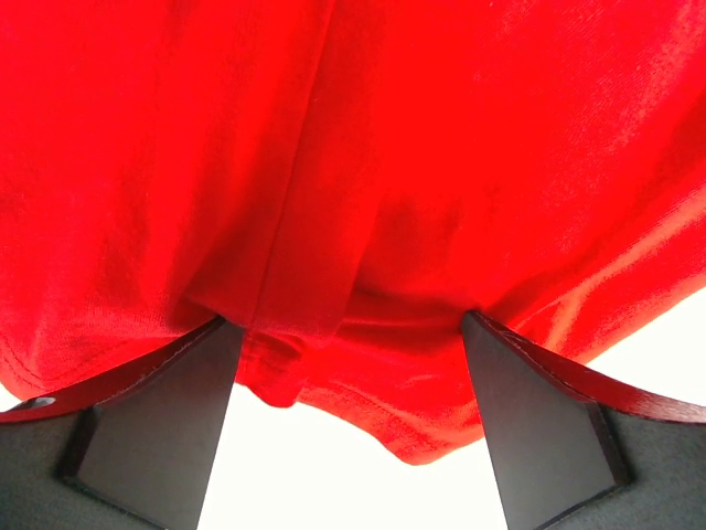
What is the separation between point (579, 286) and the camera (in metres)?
0.128

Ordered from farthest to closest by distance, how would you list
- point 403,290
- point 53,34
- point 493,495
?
point 493,495 > point 403,290 > point 53,34

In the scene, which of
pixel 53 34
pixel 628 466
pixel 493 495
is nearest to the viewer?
pixel 628 466

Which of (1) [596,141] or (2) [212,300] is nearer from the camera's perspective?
(1) [596,141]

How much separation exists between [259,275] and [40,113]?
0.068 m

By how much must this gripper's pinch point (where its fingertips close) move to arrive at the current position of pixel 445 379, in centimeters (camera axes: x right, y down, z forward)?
(3.3, 2.2, 0.2)

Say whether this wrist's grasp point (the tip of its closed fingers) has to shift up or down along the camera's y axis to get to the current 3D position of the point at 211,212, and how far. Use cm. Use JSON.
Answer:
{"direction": "up", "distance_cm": 3.2}

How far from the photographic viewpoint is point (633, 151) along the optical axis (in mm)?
110

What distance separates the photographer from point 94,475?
67mm

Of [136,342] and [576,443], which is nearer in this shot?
[576,443]

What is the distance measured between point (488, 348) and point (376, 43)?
3.32 inches

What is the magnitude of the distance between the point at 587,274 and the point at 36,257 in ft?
0.538

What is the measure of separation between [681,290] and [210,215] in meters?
0.140

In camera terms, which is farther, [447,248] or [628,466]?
[447,248]

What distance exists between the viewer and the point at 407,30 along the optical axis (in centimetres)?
9.2

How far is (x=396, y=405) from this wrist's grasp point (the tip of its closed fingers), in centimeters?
3.8

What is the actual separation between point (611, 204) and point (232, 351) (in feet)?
0.397

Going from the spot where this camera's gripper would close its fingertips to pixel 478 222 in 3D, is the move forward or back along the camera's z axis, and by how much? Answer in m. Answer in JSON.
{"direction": "back", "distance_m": 0.031}

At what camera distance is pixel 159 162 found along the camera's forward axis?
0.113m

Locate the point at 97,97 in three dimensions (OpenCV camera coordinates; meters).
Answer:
(-0.064, -0.042, 0.105)

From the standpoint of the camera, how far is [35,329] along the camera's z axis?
142 millimetres

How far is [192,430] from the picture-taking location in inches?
4.19

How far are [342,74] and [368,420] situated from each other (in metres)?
0.128

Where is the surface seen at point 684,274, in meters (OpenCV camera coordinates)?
(0.096, 0.002, 0.124)

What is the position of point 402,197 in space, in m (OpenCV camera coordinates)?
(0.012, -0.019, 0.116)

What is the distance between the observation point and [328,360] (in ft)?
0.490

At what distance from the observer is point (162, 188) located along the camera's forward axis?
116mm
